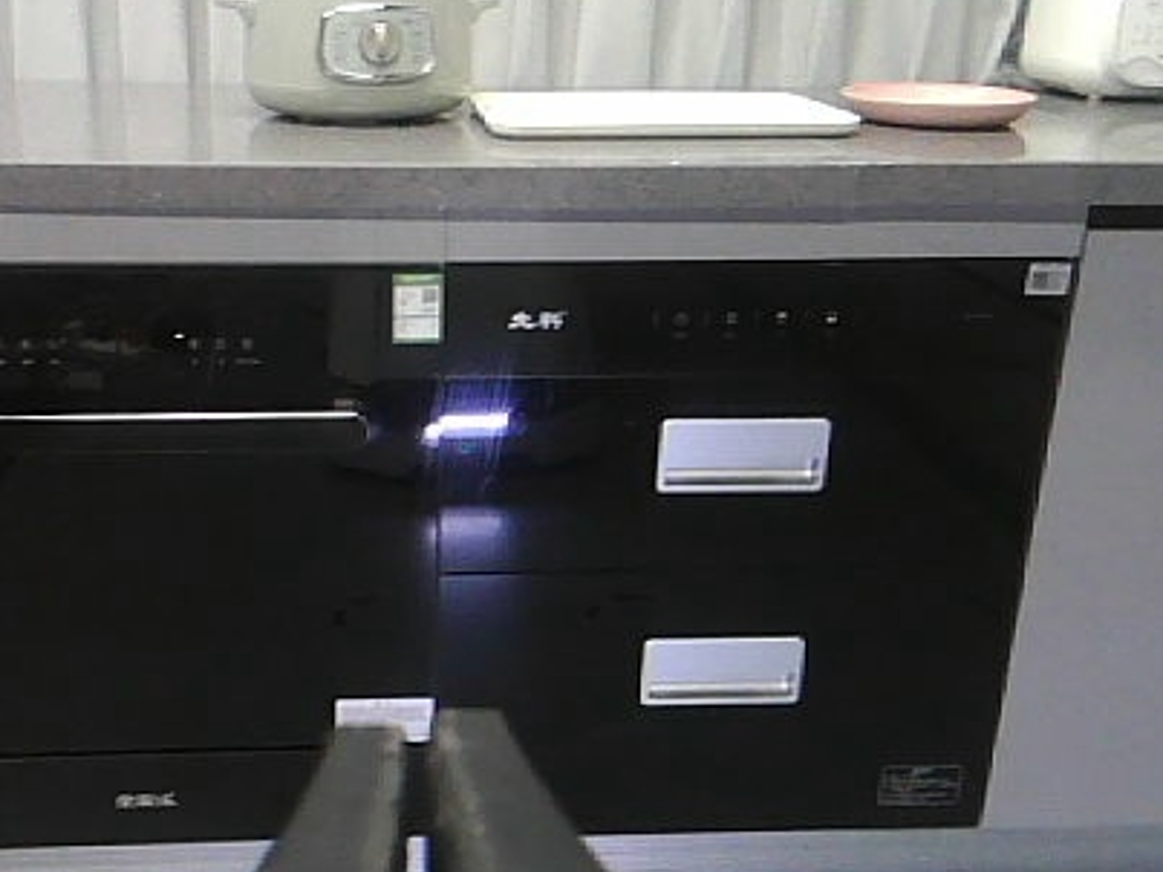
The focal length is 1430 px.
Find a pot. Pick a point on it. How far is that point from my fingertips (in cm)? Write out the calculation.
Where the fingertips would meet: at (407, 810), depth ~ 12.0 cm
Pot: at (339, 50), depth ~ 143.7 cm
Forward = object depth - fingertip depth = 143.7 - 12.0 = 131.7 cm
Right of the fingertips ~ -6.6 cm
Down from the fingertips ~ -43.5 cm
Distance = sqrt(forward**2 + right**2 + down**2) = sqrt(131.7**2 + (-6.6)**2 + (-43.5)**2) = 138.9 cm
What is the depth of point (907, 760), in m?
1.50
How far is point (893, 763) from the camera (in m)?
1.50
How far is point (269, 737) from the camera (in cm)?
143.0
